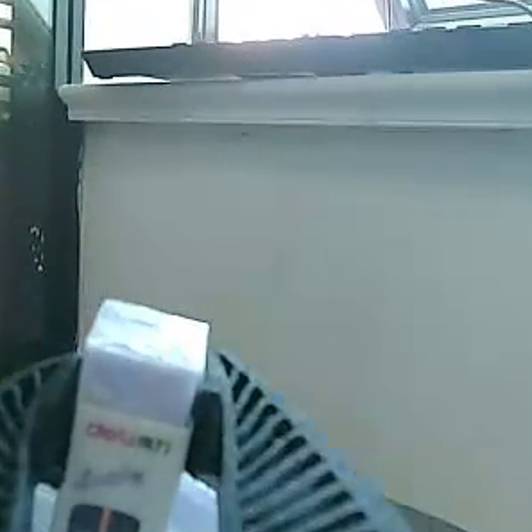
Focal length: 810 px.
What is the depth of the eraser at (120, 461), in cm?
12.6
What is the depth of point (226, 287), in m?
0.627
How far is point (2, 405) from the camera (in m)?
0.112
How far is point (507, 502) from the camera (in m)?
0.468
